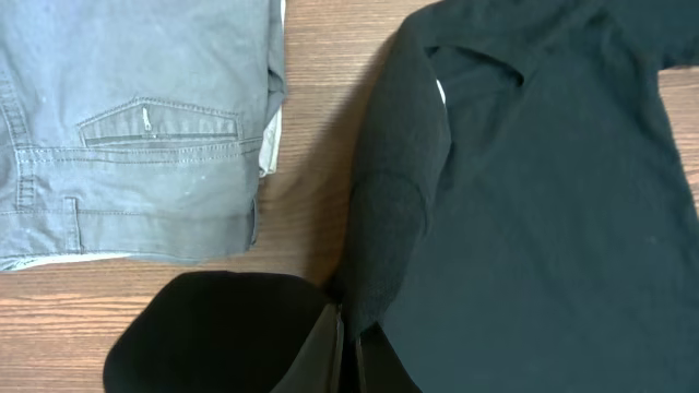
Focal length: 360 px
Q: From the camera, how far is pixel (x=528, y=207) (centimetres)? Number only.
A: 35.6
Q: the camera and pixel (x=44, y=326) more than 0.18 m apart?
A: yep
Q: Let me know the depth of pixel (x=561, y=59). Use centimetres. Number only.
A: 35.2
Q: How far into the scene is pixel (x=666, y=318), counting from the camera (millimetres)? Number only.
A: 356
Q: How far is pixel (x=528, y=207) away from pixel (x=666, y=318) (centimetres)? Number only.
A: 18.0
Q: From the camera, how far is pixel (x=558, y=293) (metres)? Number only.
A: 0.357
